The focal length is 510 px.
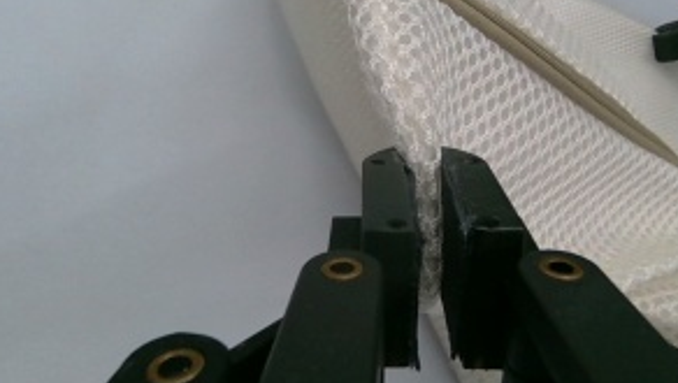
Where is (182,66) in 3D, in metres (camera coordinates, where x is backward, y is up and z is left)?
(-0.263, 0.065, 0.080)

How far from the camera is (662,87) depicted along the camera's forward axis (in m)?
0.371

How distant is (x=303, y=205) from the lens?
23.9 cm

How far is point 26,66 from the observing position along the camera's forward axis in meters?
0.238

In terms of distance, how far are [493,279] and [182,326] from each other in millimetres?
150

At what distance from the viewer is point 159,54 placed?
263 millimetres

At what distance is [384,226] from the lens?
3.19 inches

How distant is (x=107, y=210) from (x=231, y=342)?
75 mm

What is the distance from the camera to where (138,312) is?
0.643 feet

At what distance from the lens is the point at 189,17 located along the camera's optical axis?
0.924 ft

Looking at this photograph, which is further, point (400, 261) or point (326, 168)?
point (326, 168)

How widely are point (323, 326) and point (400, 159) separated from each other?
0.178ft

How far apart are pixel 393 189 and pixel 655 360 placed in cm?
5.0

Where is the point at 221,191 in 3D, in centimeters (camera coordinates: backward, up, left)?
(-23.2, 0.0, 5.3)

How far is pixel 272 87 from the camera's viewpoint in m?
0.272

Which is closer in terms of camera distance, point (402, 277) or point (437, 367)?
point (402, 277)

